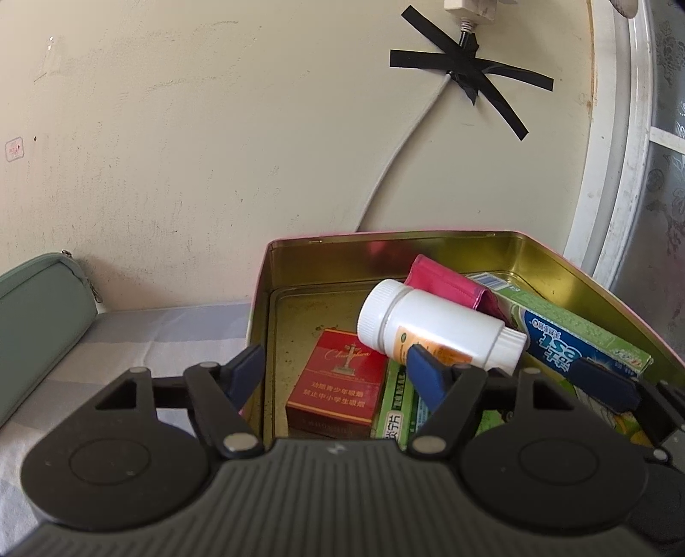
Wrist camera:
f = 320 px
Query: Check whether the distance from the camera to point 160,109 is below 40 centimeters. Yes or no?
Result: yes
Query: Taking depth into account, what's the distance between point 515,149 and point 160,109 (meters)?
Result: The distance is about 0.391 meters.
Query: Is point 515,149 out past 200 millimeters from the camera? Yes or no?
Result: yes
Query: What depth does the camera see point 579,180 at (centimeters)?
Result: 36.5 centimeters, roughly.
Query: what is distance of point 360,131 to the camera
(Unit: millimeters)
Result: It's roughly 286 millimeters from the lens.
